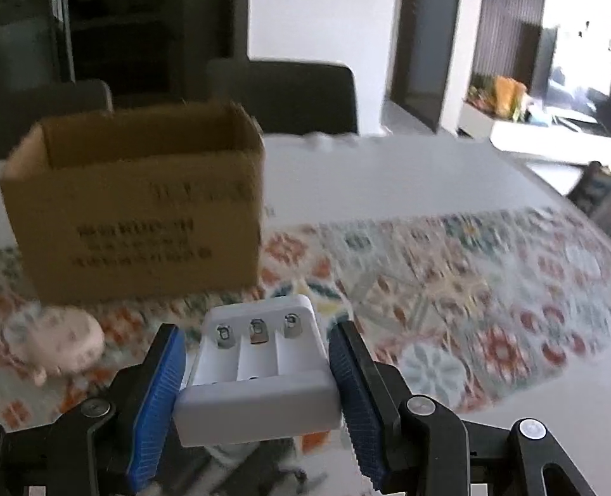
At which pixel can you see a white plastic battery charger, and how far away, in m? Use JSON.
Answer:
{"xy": [260, 382], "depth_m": 0.103}

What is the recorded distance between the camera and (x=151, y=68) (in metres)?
2.74

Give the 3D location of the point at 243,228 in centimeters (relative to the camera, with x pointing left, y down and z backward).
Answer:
(5.4, -1.7, -34.1)

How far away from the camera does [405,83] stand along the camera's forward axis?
11.917ft

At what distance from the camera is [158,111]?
0.38 meters

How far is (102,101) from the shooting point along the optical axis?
0.64m

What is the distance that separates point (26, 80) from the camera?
121.3 cm

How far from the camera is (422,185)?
0.62 metres

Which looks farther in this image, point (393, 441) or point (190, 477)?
point (190, 477)

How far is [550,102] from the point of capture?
8.818ft

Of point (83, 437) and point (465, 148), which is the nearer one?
point (83, 437)

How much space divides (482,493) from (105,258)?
38.0 cm

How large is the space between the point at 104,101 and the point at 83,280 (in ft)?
1.57

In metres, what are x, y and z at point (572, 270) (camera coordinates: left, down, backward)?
(-0.395, 0.037, -0.476)

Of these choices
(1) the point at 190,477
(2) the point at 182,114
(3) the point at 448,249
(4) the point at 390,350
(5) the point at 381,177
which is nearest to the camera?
(1) the point at 190,477

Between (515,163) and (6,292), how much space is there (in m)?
0.94

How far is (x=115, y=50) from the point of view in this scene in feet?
8.41

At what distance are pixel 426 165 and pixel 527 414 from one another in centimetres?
49.3
